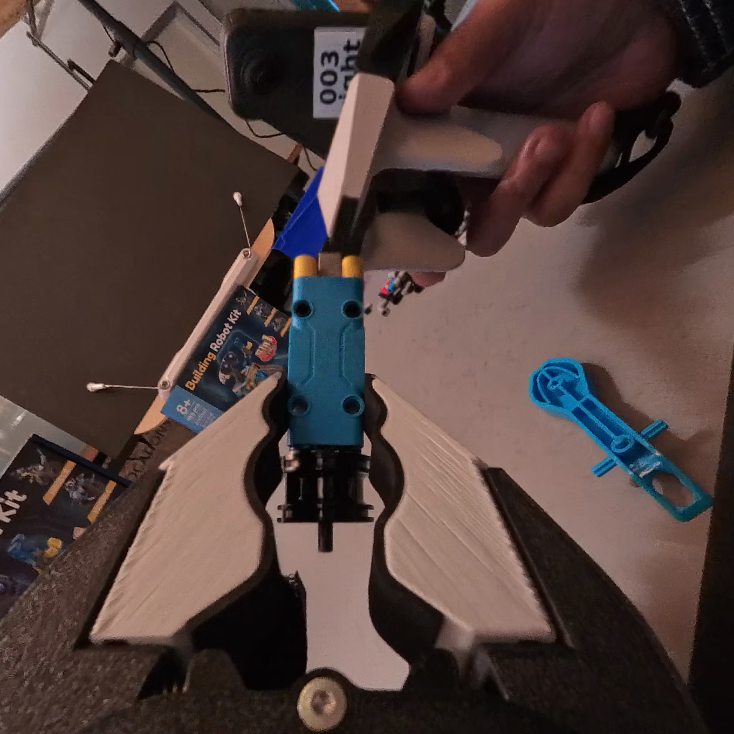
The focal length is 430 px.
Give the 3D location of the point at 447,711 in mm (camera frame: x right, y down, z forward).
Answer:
(9, 41, 47)

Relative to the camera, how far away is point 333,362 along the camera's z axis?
0.137 meters

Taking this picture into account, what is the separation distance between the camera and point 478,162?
16.6cm

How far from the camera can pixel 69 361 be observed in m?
0.491

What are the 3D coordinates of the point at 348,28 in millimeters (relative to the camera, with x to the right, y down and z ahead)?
(-12, -161, 238)

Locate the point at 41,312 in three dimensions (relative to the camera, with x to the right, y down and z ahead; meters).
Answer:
(-0.396, -0.060, 0.501)

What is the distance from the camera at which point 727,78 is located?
0.889 feet

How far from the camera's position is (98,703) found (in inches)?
1.82

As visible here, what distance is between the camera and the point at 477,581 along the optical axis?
0.224 feet

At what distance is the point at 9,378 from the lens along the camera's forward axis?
473 millimetres

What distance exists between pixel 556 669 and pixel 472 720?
0.056 feet

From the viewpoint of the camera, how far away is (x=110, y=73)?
59.4 centimetres

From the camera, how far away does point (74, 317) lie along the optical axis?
50.5 centimetres
